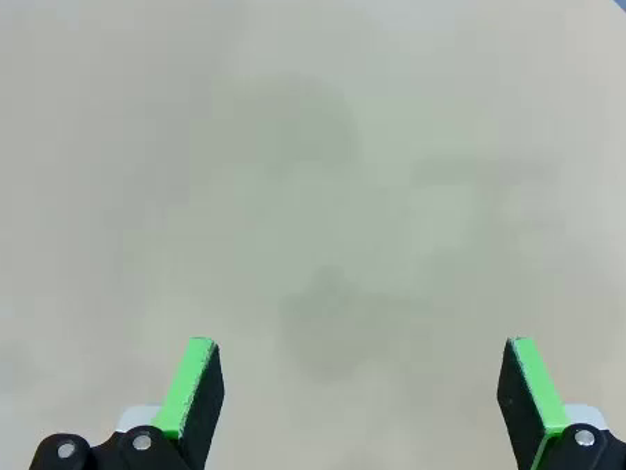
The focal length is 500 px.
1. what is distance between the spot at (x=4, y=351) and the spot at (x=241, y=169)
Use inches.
approx. 6.7in
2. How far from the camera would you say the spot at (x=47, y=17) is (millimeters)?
approx. 257mm
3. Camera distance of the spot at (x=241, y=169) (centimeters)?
approx. 26.3cm
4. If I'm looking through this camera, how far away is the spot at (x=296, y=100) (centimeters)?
approx. 26.9cm
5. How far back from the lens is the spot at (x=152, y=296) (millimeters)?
approx. 253mm
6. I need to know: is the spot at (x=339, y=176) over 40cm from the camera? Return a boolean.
false
